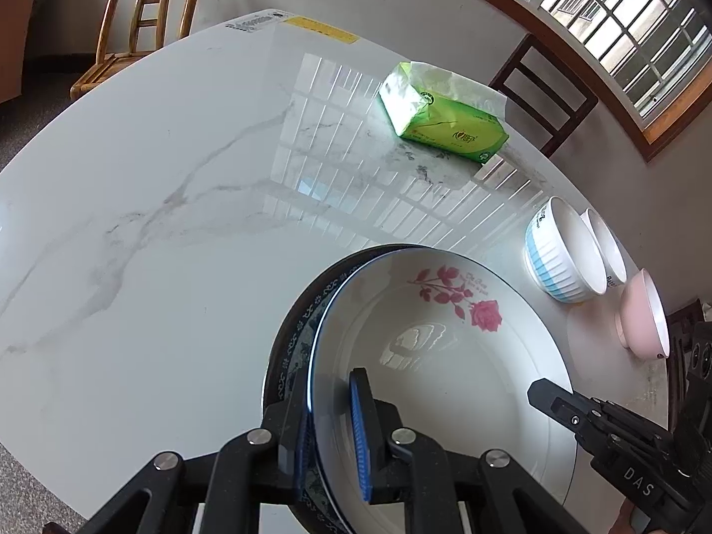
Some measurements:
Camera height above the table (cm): 16.9
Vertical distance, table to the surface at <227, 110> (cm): 0.0
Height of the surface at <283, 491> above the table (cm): 9.1
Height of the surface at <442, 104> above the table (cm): 5.4
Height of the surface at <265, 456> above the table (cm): 8.4
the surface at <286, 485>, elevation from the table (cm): 9.1
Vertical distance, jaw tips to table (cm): 4.1
